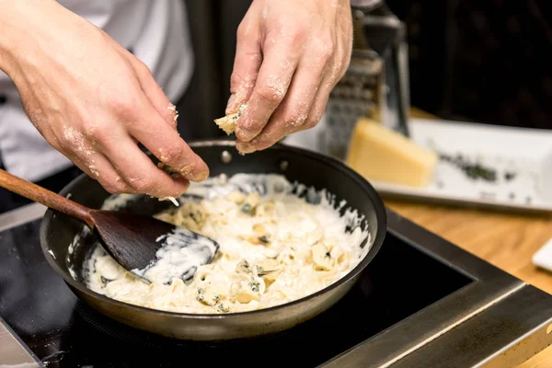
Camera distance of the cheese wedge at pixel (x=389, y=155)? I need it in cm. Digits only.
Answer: 103.5
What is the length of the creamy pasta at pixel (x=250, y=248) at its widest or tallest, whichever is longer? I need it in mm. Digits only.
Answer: 240
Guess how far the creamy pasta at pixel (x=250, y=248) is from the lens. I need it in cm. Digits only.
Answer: 80.7
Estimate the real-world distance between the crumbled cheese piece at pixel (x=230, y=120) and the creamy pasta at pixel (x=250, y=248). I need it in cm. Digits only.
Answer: 12.2
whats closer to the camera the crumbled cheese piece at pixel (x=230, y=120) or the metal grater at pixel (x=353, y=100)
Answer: crumbled cheese piece
